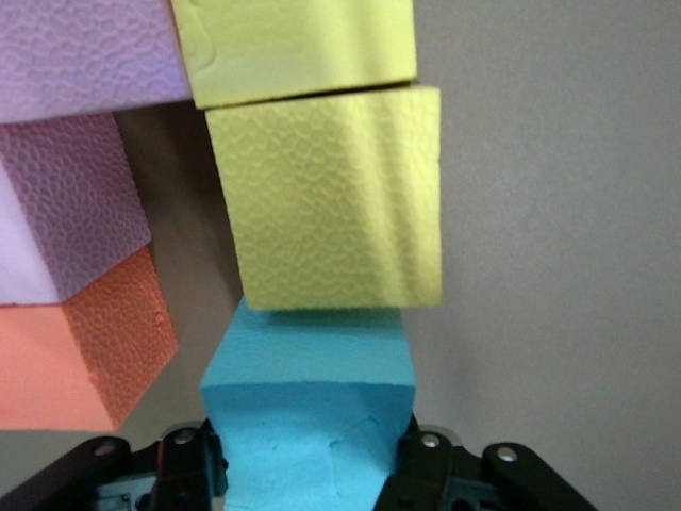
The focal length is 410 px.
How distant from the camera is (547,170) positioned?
0.528ft

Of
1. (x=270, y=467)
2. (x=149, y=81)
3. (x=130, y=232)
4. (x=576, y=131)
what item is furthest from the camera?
(x=130, y=232)

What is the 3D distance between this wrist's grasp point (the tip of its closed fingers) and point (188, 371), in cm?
9.7

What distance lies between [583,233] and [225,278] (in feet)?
0.525

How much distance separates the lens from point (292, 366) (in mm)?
124

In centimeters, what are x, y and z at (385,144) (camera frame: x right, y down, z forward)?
(1.0, -2.9, 10.3)

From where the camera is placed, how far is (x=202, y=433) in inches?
4.71

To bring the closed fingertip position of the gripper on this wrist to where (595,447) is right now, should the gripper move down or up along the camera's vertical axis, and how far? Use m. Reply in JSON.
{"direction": "down", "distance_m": 0.036}

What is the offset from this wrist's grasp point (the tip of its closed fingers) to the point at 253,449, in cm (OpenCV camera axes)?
(-1.8, -0.2, -3.4)

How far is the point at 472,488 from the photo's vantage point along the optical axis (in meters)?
0.103

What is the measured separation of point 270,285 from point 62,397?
0.354 ft

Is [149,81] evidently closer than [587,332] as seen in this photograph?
Yes

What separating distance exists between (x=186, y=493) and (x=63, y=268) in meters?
0.098

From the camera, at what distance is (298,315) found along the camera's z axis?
0.144 m

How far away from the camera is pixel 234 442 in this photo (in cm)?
12.7

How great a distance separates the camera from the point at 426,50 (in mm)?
149

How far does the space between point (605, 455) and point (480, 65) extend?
0.206m

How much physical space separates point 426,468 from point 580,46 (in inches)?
5.77

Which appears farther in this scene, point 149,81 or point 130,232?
point 130,232

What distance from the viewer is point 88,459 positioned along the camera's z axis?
103 mm

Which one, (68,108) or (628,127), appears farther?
(628,127)

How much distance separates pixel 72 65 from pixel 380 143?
0.082 meters

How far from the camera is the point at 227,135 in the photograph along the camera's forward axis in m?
0.107

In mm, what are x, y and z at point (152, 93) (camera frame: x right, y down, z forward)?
(-50, -43, 106)

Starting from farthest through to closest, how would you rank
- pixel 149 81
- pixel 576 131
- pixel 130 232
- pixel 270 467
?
pixel 130 232 → pixel 576 131 → pixel 270 467 → pixel 149 81

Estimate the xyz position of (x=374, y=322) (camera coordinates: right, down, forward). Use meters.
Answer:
(0.010, 0.021, 0.141)

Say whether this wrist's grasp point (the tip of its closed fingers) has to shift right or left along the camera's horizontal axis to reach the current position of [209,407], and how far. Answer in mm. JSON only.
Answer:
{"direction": "left", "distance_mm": 29}
